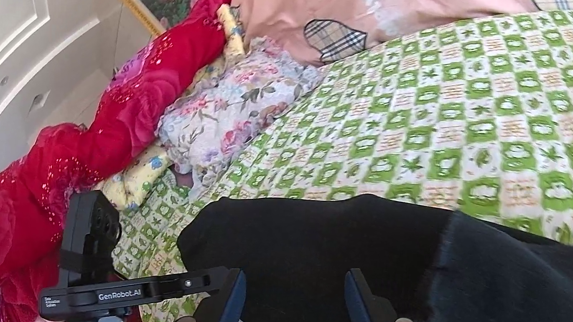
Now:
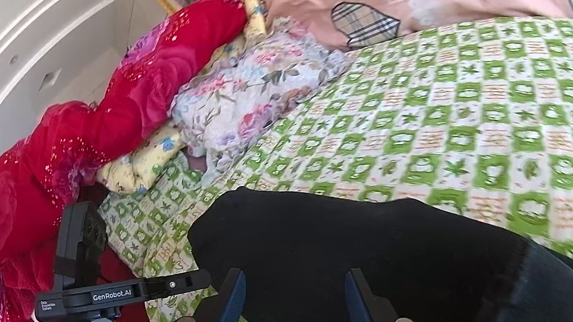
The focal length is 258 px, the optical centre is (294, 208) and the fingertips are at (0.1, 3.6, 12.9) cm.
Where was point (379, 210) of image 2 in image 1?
[340, 207]
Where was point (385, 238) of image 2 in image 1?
[343, 229]
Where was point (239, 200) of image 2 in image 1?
[221, 209]
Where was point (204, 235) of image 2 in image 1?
[191, 242]
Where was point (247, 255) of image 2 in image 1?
[229, 257]
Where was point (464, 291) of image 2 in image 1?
[410, 266]
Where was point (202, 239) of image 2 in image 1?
[189, 246]
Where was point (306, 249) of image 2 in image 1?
[277, 245]
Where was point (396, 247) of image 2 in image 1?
[351, 235]
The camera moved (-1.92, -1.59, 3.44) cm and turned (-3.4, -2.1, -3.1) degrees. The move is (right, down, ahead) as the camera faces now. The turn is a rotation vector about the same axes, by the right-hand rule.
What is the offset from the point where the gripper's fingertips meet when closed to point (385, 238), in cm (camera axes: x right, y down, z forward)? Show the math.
Same point in image 1: (343, 229)
Lens distortion: too large to triangulate
Depth ≈ 18.6 cm
Right of the camera ≈ 7.0 cm
Down from the camera ≈ 2.3 cm
Offset = (right, down, depth) - fingertips = (7.0, 2.3, 18.6) - (0.1, 3.6, 12.9) = (6.9, -1.3, 5.7) cm
Is that point where the fingertips would close? no
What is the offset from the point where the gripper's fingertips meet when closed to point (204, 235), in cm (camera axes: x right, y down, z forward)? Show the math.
Same point in image 1: (191, 242)
Lens distortion: small
Corrected for the turn = (191, 242) rotated by (3.4, 2.1, 3.1) degrees = (201, 221)
Parallax in y = 221 - 235 = -14 px
Pixels from centre = 221 - 208 = 13 px
Depth = (focal length × move down - pixels from centre × move ahead) / parallax = (258 × (-1.59) - 13 × 3.44) / (-14) = (-410.22 - 44.72) / (-14) = -454.94 / (-14) = 32.5 cm
Right of the camera ≈ -11.8 cm
Down from the camera ≈ 3.5 cm
Offset = (right, down, depth) - fingertips = (-11.8, 3.5, 32.5) - (0.1, 3.6, 12.9) = (-11.9, -0.1, 19.6) cm
Is that point where the fingertips would close? no
